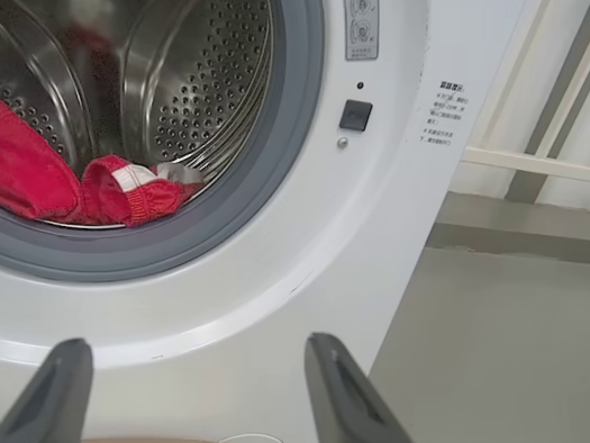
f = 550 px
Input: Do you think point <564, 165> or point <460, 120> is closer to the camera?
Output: Point <460, 120>.
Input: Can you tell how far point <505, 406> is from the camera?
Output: 96.9 cm.
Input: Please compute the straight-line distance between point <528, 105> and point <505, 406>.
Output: 83.5 cm.
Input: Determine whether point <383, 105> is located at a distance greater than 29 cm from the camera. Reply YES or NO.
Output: YES.
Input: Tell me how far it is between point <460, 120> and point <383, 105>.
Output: 5.5 cm.
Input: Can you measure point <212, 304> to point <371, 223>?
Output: 14.5 cm.
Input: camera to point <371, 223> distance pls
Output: 44.7 cm.
